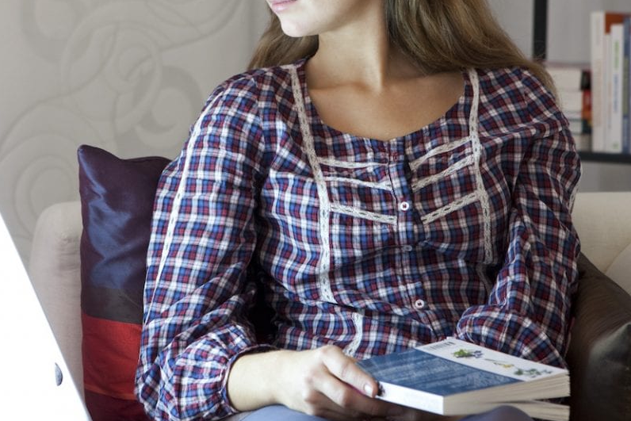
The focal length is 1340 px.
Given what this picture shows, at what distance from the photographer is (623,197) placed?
1975 millimetres

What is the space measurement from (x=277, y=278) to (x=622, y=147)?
1.47 meters

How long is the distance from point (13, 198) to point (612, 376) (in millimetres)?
1542

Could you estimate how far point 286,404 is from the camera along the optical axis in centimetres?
145

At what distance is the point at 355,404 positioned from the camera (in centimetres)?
137

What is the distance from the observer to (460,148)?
1.68 metres

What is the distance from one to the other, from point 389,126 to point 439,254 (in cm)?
18

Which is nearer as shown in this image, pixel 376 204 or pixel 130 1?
pixel 376 204

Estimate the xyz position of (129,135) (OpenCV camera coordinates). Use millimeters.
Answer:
(-389, -156, 2795)

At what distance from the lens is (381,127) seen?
1.69 meters

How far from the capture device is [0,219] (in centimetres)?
142

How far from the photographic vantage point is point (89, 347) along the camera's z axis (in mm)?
1695

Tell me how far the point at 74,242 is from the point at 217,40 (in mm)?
1188

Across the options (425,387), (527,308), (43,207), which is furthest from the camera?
(43,207)

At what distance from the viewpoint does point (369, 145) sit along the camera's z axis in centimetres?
166

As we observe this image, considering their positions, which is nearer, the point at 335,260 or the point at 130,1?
the point at 335,260

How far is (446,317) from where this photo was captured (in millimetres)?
1610

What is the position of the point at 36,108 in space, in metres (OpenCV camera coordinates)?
(-0.56, -0.21, 2.67)

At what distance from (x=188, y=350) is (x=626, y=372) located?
1.60 feet

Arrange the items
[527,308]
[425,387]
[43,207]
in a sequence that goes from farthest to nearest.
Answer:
[43,207] > [527,308] > [425,387]

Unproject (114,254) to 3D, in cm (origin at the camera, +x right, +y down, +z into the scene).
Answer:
(-25, 5, 167)

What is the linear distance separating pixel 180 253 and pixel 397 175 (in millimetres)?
279

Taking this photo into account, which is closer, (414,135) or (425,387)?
(425,387)
